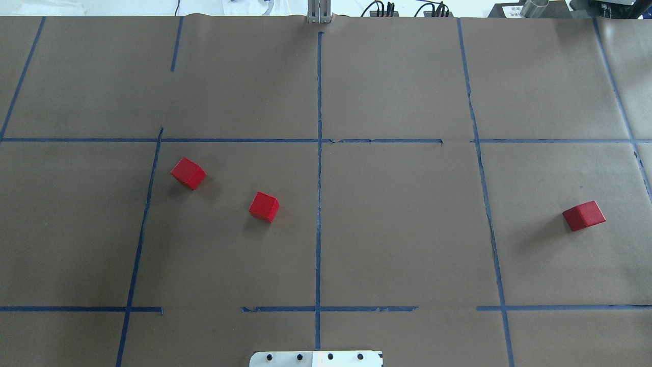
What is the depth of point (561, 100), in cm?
94.2
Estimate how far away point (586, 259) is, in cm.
79.6
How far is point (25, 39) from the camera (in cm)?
99.6
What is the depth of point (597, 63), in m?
0.985
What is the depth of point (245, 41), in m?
1.010
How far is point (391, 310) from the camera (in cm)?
75.7
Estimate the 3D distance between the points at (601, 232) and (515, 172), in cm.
22.8
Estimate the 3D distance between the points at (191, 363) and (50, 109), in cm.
74.0
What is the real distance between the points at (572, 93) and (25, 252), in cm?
138.9
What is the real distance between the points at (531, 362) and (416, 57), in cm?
77.7
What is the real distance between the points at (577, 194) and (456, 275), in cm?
36.7
